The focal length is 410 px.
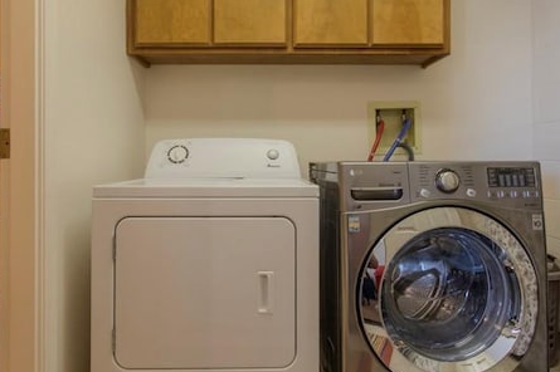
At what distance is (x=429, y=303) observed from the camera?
147 cm

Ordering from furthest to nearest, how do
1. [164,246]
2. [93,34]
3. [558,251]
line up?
[558,251]
[93,34]
[164,246]

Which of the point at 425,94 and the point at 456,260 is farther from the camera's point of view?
the point at 425,94

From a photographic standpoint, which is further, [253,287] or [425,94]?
[425,94]

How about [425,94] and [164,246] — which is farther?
[425,94]

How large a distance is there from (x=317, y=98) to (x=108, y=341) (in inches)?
59.0

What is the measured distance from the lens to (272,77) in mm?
2151

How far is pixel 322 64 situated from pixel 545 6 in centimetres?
115

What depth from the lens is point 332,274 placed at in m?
1.48

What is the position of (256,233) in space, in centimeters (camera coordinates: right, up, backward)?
(-8, -15, -128)

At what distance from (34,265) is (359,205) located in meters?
1.00

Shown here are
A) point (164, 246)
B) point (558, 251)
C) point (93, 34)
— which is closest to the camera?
point (164, 246)

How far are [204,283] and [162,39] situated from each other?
113cm

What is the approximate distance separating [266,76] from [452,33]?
1.03 metres

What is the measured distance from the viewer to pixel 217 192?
4.17ft

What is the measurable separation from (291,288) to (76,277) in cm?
76

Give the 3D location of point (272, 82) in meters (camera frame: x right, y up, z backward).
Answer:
(-0.04, 0.56, -2.15)

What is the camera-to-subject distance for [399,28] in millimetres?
1803

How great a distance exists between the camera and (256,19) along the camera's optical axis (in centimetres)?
179

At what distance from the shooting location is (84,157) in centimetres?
145

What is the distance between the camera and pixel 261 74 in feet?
7.05

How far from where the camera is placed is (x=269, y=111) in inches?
85.0

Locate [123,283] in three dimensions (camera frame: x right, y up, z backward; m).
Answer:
(-0.48, -0.30, -1.26)
